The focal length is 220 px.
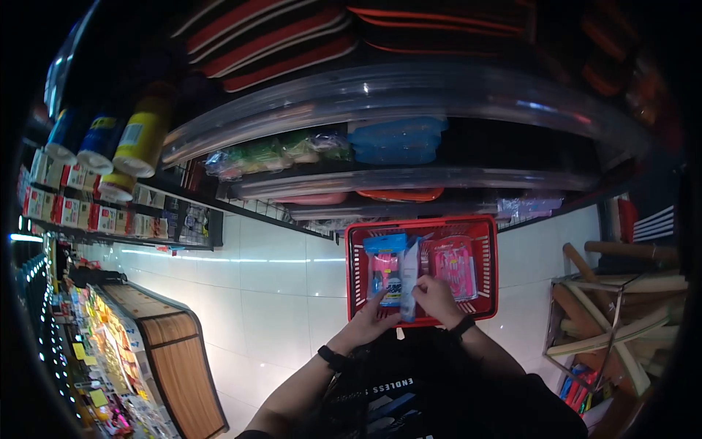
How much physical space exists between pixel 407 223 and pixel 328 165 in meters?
0.35

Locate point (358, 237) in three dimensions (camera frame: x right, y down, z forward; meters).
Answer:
(0.018, 0.045, 0.764)

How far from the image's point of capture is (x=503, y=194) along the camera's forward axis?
54.4 centimetres

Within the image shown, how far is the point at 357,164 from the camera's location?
39.4 centimetres

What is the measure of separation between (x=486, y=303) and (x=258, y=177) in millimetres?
742

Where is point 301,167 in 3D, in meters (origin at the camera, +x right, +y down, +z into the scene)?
(-0.101, -0.112, 0.423)

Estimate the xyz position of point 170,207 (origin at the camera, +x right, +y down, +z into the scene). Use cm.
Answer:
(-119.9, -10.8, 110.3)

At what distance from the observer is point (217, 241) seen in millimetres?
1561

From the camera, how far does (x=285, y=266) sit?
1464 millimetres

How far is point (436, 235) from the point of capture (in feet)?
2.82

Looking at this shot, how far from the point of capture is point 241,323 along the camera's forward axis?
1.49 meters

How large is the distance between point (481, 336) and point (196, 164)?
72.9 centimetres

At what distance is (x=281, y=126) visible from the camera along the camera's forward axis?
8.43 inches

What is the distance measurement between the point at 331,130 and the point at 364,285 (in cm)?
57.3

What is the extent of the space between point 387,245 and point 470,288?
1.079ft

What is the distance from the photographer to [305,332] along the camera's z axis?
4.511 ft

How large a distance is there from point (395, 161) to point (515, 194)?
425 millimetres

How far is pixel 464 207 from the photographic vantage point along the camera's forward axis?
753 mm
